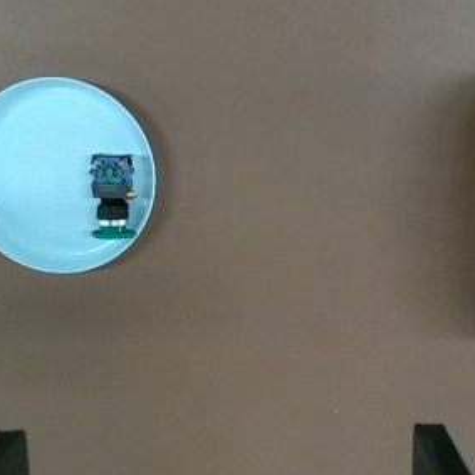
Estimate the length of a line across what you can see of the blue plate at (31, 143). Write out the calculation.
Physical size ≈ 18.5 cm
Edge pixels: (57, 78), (57, 272)
Size in pixels = 272 - 78 = 194 px
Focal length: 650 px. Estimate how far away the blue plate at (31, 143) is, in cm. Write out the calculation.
Depth = focal length * physical size / size in pixels = 650 * 18.5 / 194 = 62.0 cm
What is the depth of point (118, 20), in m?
0.599
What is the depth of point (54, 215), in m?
0.629
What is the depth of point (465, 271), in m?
0.628
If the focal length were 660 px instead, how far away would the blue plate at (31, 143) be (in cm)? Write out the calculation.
Depth = focal length * physical size / size in pixels = 660 * 18.5 / 194 = 62.9 cm
